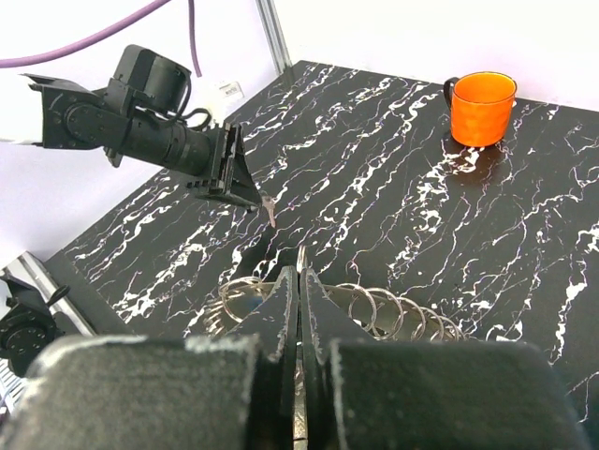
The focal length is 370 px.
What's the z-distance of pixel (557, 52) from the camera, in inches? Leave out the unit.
22.1

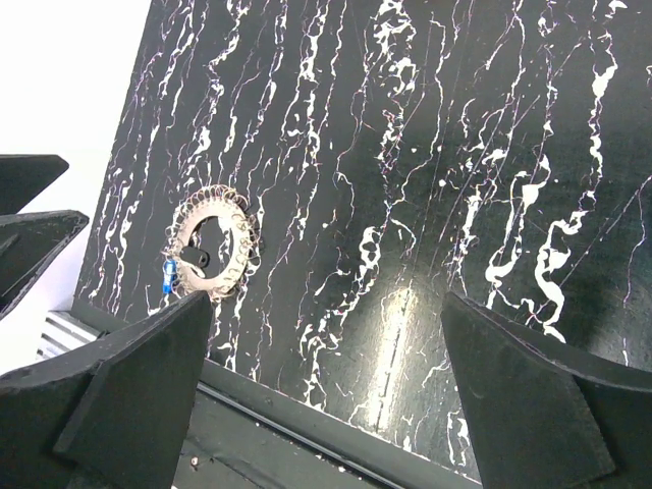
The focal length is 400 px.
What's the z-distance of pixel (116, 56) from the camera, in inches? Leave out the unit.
28.9

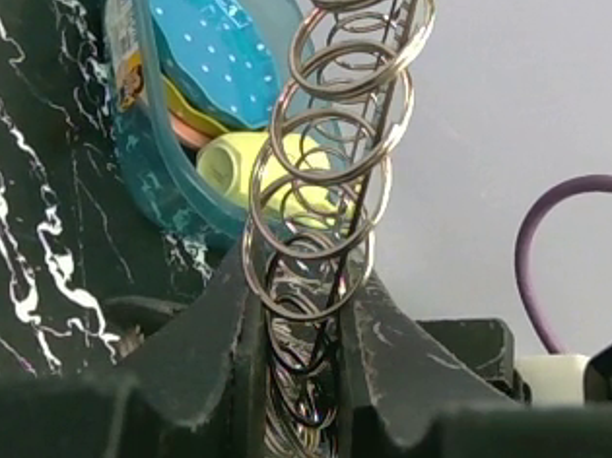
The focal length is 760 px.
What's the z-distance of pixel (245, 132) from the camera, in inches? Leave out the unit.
27.8

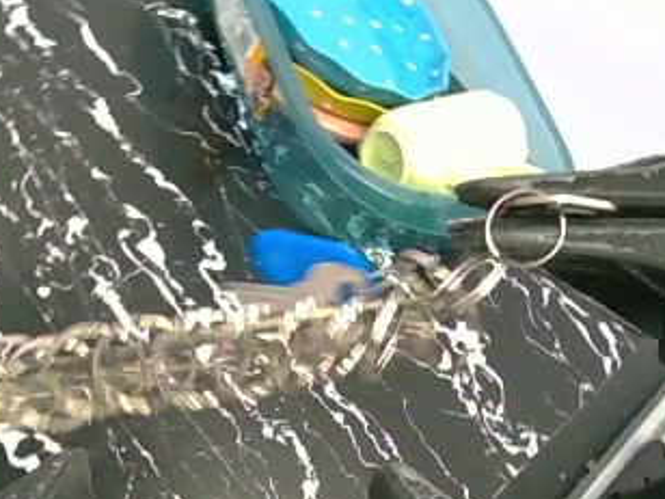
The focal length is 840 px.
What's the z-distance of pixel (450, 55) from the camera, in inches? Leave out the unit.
30.8

